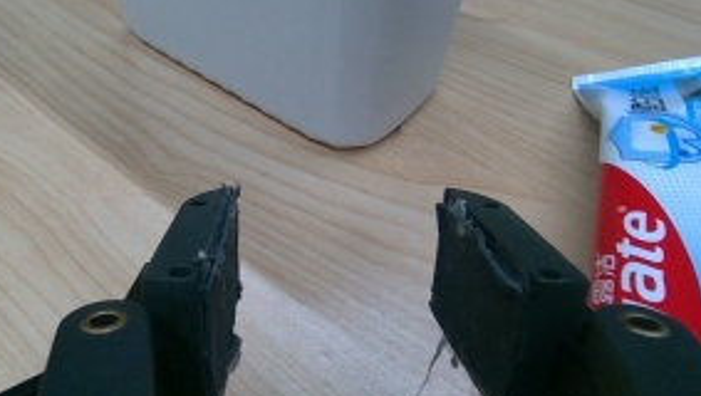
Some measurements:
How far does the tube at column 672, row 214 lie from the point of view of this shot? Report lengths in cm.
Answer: Approx. 15.4 centimeters
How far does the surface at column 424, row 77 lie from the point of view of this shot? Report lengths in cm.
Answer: Approx. 20.7 centimeters
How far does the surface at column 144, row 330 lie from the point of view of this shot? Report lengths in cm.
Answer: Approx. 6.5 centimeters
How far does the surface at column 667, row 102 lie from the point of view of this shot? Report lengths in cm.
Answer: Approx. 19.6 centimeters
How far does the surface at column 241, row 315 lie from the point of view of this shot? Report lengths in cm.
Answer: Approx. 15.9 centimeters
